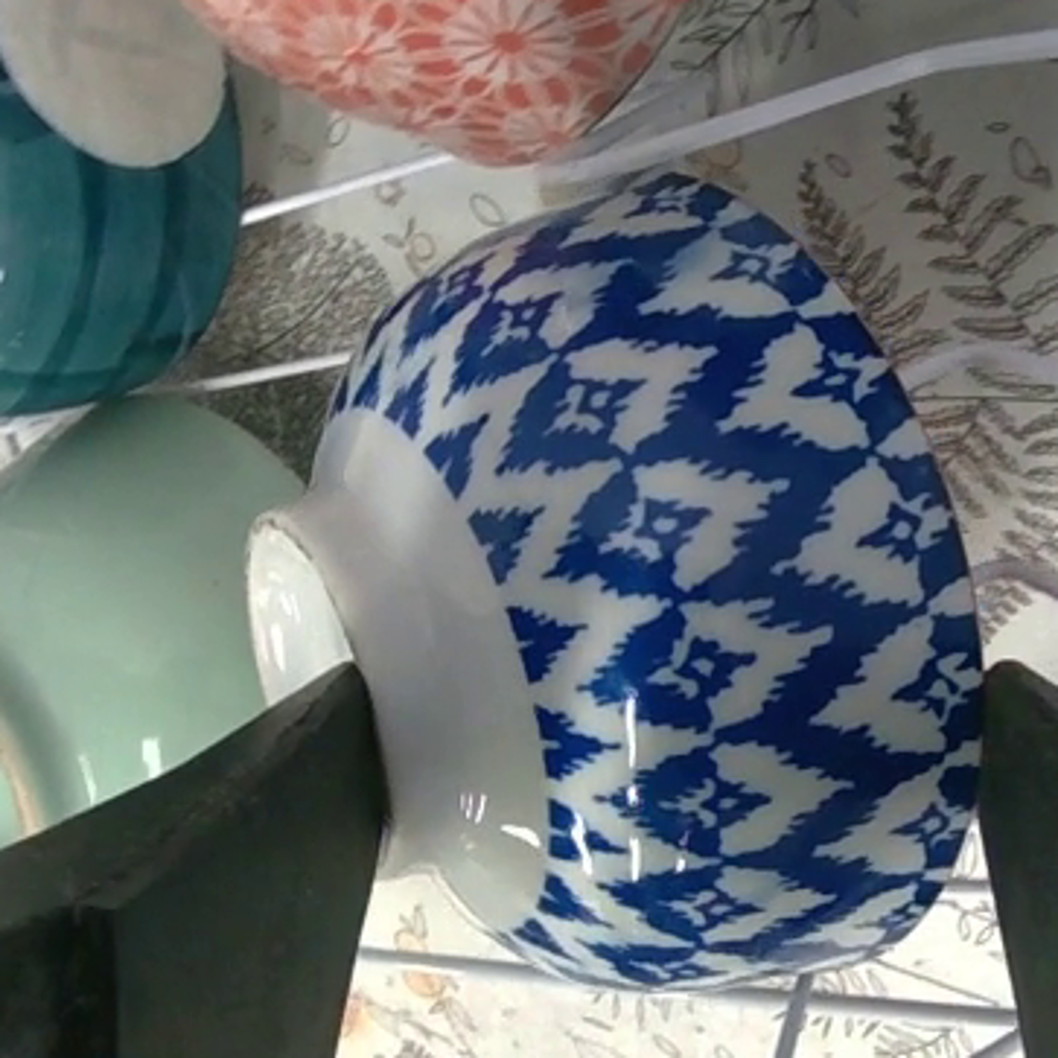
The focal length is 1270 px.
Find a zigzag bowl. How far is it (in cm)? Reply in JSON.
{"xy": [665, 575], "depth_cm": 13.1}
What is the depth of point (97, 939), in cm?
7.6
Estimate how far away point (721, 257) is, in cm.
14.5
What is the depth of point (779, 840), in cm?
13.6
